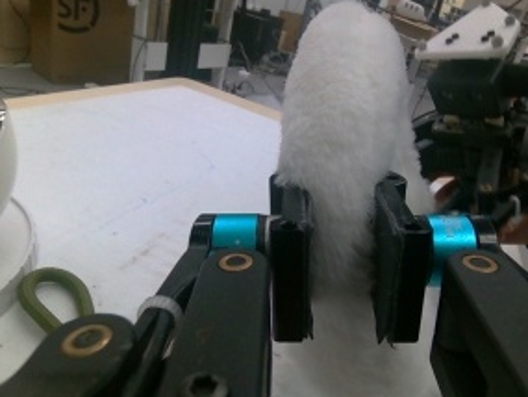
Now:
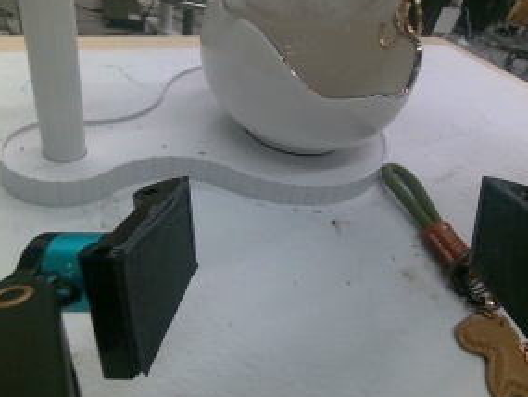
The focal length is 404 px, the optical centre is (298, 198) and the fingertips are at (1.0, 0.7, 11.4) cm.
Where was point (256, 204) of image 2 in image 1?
out of view
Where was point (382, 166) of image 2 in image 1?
[20, 277]
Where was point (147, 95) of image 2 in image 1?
out of view
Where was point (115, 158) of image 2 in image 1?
out of view
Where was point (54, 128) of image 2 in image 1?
out of view
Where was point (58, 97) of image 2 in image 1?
out of view
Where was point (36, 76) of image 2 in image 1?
out of view
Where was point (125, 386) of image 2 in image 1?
out of view
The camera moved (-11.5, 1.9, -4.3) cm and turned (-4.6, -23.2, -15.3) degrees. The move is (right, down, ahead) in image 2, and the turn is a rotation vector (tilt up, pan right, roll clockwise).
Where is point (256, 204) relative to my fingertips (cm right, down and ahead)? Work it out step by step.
Same point in image 1: out of view, so can't triangulate
Estimated depth ≈ 23.7 cm
Right of the camera = (x − centre x) × depth / focal length = (256 − 298) × 23.7 / 404 = -2.5 cm
Down from the camera = (y − centre y) × depth / focal length = (204 − 198) × 23.7 / 404 = 0.4 cm
From the fingertips = (right, down, depth) − fingertips = (-2.5, 0.4, 23.7) − (1.0, 0.7, 11.4) = (-3.5, -0.3, 12.3) cm
Would closing now pinch that exact spot? no
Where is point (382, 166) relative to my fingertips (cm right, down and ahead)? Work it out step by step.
Same point in image 1: (20, 277)
Lens distortion: small
With the camera's turn undone = (20, 277) rotated by (4.6, 23.2, 15.3) degrees = (212, 190)
Disparity in x = 212 − 382 = -170 px
Pixels from centre = 212 − 298 = -86 px
Depth = (focal length × move right − pixels from centre × move ahead) / disparity = (404 × (-11.5) − (-86) × (-4.3)) / (-170) = (-4646 − 369.8) / (-170) = -5015.8 / (-170) = 29.5 cm
Right of the camera = (x − centre x) × depth / focal length = (382 − 298) × 29.5 / 404 = 6.1 cm
Down from the camera = (y − centre y) × depth / focal length = (166 − 198) × 29.5 / 404 = -2.3 cm
From the fingertips = (right, down, depth) − fingertips = (6.1, -2.3, 29.5) − (1.0, 0.7, 11.4) = (5.1, -3.0, 18.1) cm
Would closing now pinch that exact spot? no
